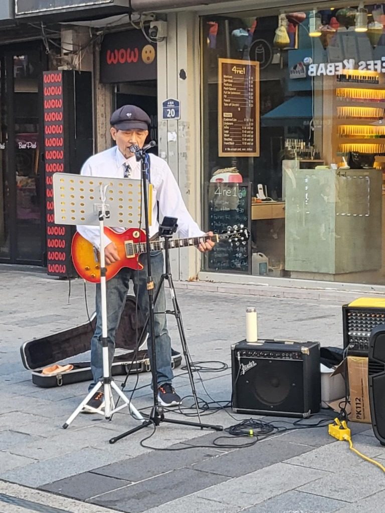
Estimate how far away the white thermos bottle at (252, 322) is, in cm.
612.5
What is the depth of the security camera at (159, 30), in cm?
1177.3
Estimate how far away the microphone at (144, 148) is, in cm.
579.3
